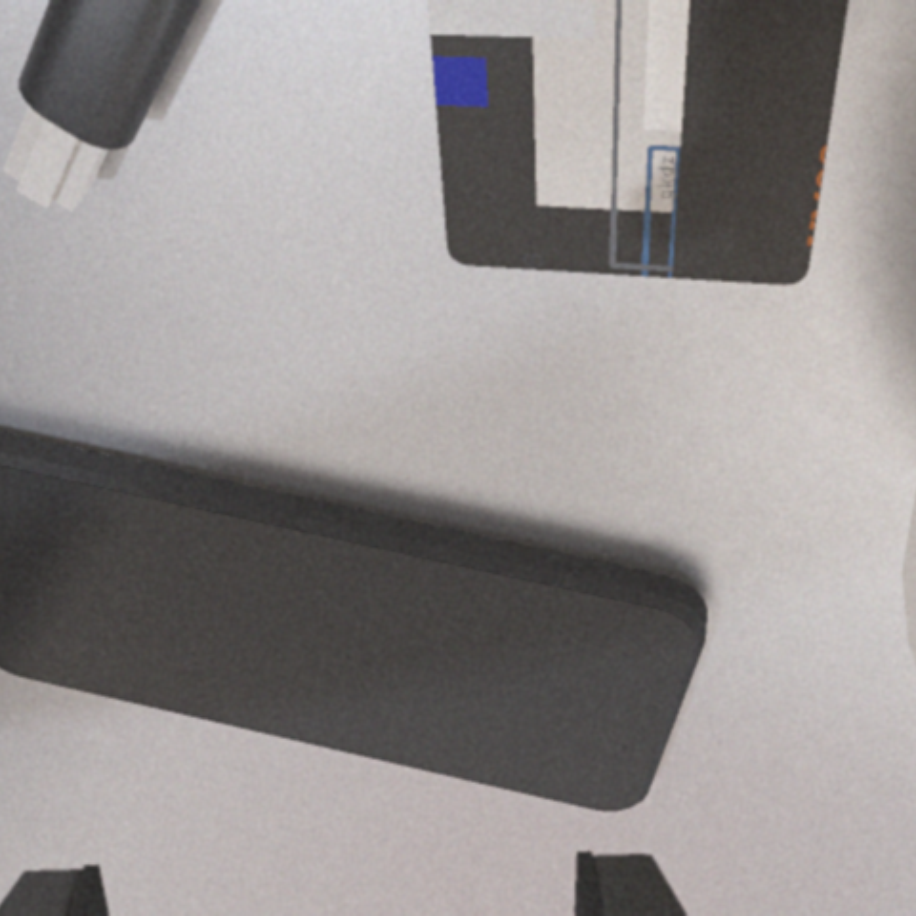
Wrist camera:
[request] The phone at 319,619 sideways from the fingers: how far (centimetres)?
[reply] Laterally, the phone at 319,619 lies away from the gripper tips by 1.3 cm to the left.
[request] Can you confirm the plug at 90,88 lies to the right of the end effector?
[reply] no
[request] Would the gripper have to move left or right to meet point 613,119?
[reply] Aligning the TCP with point 613,119 requires a shift to the right.
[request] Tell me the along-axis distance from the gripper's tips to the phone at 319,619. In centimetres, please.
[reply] The axial distance from the jaws to the phone at 319,619 is 12.4 cm.
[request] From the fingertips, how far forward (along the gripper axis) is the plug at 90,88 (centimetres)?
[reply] The forward distance from the fingertips along the tool axis to the plug at 90,88 is 9.6 cm.
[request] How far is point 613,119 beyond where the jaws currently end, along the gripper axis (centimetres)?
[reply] Ignoring sideways offset, point 613,119 is ahead of the fingertips along the gripper's pointing direction by 9.2 cm.
